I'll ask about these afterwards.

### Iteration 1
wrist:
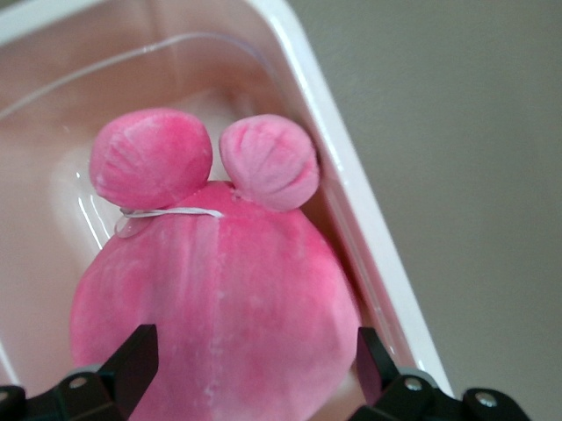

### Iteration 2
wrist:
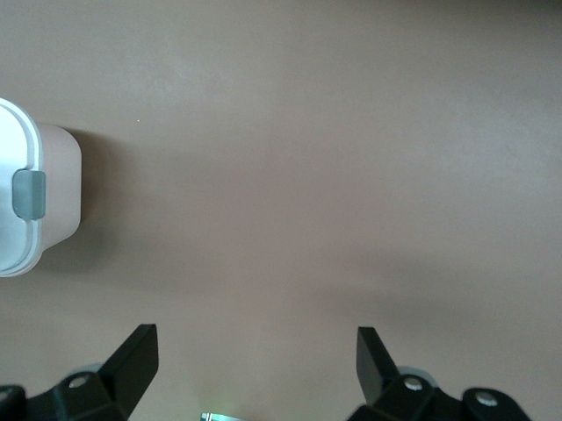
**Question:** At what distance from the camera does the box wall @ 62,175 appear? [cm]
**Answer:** 51.3 cm.

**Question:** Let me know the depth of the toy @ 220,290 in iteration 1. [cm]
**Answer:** Its depth is about 17.3 cm.

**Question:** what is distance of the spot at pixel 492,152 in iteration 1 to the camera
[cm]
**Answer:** 30.3 cm.

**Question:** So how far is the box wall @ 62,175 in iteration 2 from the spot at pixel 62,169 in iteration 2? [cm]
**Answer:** It's about 1.0 cm.

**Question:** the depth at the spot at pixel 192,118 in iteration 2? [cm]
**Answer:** The camera is 57.0 cm from the spot at pixel 192,118 in iteration 2.

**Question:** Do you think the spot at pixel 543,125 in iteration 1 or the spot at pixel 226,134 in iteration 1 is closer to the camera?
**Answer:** The spot at pixel 226,134 in iteration 1, I think.

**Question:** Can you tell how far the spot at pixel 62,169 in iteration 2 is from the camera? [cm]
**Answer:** 51.1 cm or so.

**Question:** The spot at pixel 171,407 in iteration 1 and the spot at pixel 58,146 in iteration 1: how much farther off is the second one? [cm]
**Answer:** By about 9.9 cm.

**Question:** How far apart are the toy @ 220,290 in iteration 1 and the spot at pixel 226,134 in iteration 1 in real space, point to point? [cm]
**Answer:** Around 8.2 cm.

